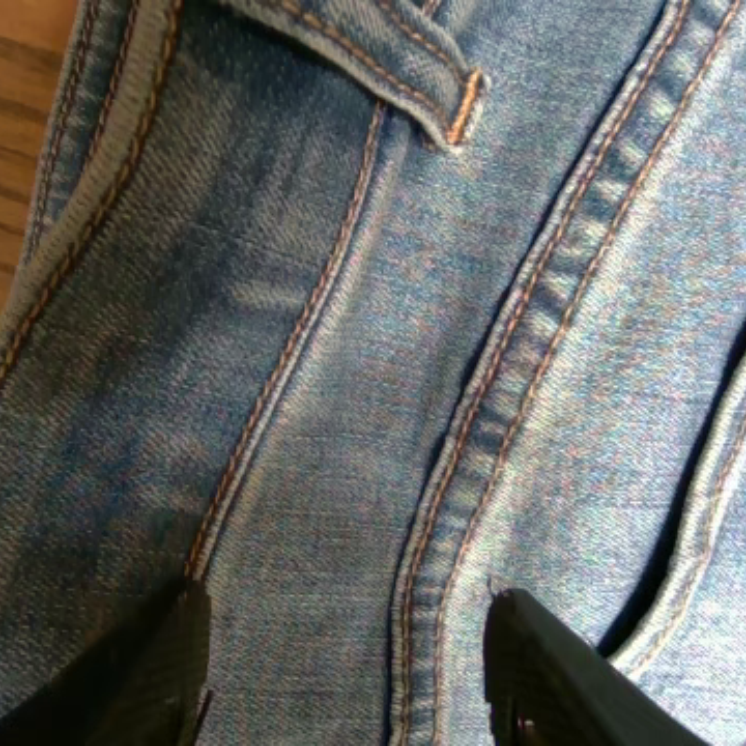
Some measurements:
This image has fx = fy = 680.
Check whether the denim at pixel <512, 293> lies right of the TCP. yes
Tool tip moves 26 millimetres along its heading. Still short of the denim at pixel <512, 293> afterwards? yes
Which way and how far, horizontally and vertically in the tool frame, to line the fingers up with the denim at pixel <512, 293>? right by 29 millimetres, up by 32 millimetres
